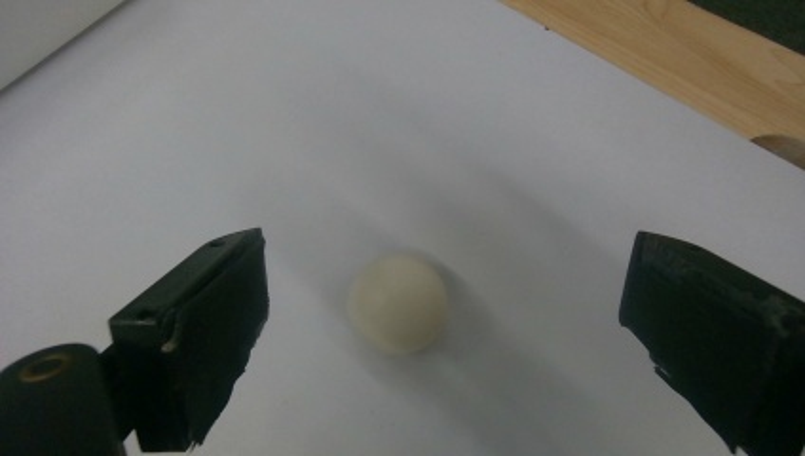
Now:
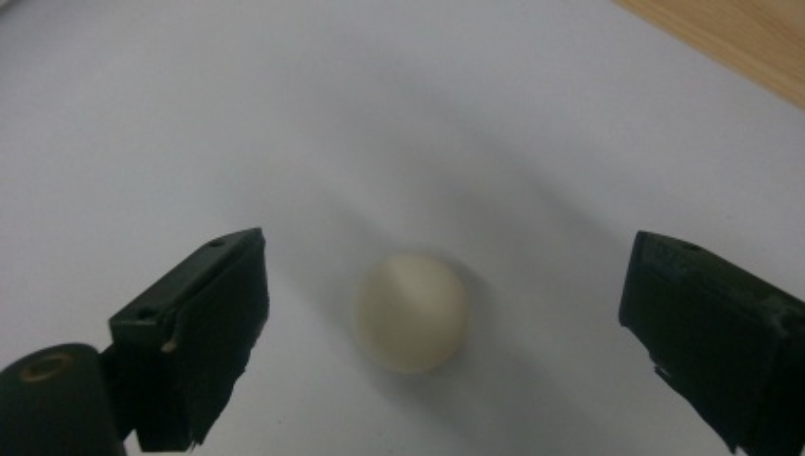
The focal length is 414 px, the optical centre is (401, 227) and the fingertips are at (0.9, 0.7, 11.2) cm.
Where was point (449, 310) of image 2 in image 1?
[434, 305]
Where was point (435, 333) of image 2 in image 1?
[421, 322]
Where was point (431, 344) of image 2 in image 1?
[418, 331]
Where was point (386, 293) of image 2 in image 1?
[380, 289]
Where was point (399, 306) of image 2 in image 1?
[390, 298]
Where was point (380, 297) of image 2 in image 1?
[375, 292]
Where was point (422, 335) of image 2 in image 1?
[410, 323]
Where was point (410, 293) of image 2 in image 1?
[402, 290]
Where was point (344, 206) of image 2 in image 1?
[343, 214]
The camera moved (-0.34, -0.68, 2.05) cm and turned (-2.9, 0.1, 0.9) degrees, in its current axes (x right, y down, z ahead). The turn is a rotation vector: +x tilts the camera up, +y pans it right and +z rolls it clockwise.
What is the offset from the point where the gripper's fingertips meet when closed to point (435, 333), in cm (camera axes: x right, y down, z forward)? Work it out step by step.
Same point in image 1: (421, 322)
Lens distortion: small
With the camera's turn undone = (421, 322) rotated by (2.9, -0.1, -0.9) degrees = (421, 300)
Shift in y = 300 - 333 = -33 px
Pixels from centre = 300 - 227 = 73 px
Depth = (focal length · move down - pixels from centre · move ahead) / shift = (414 · (-0.68) - 73 · 2.05) / (-33) = (-281.52 - 149.65) / (-33) = -431.17 / (-33) = 13.1 cm
Right of the camera = (x - centre x) · depth / focal length = (435 - 401) · 13.1 / 414 = 1.1 cm
Down from the camera = (y - centre y) · depth / focal length = (333 - 227) · 13.1 / 414 = 3.4 cm
From the fingertips = (right, down, depth) - fingertips = (1.1, 3.4, 13.1) - (0.9, 0.7, 11.2) = (0.2, 2.7, 1.9) cm
Between the fingers? no
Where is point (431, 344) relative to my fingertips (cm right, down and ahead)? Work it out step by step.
Same point in image 1: (418, 331)
Lens distortion: small
With the camera's turn undone = (418, 331) rotated by (2.9, -0.1, -0.9) degrees = (419, 309)
Shift in y = 309 - 344 = -35 px
Pixels from centre = 309 - 227 = 82 px
Depth = (focal length · move down - pixels from centre · move ahead) / shift = (414 · (-0.68) - 82 · 2.05) / (-35) = (-281.52 - 168.1) / (-35) = -449.62 / (-35) = 12.8 cm
Right of the camera = (x - centre x) · depth / focal length = (431 - 401) · 12.8 / 414 = 0.9 cm
Down from the camera = (y - centre y) · depth / focal length = (344 - 227) · 12.8 / 414 = 3.6 cm
From the fingertips = (right, down, depth) - fingertips = (0.9, 3.6, 12.8) - (0.9, 0.7, 11.2) = (0.0, 2.9, 1.6) cm
Between the fingers? no
